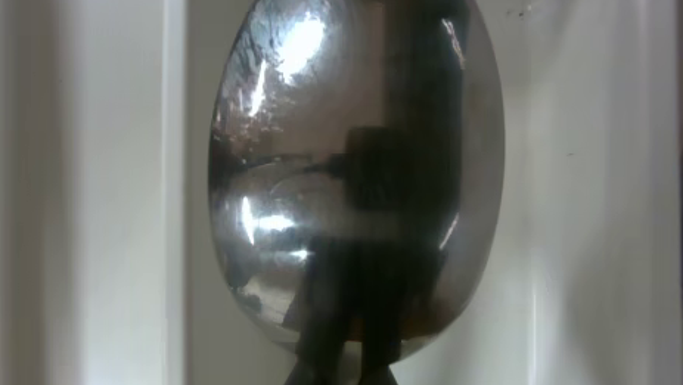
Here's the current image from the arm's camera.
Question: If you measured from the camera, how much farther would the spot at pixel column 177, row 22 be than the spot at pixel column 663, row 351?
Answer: Looks like 3.1 cm.

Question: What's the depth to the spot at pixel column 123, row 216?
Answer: It's about 16.5 cm away.

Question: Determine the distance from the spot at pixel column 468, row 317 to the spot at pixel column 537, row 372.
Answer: ~2.5 cm

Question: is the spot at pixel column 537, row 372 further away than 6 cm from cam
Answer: yes

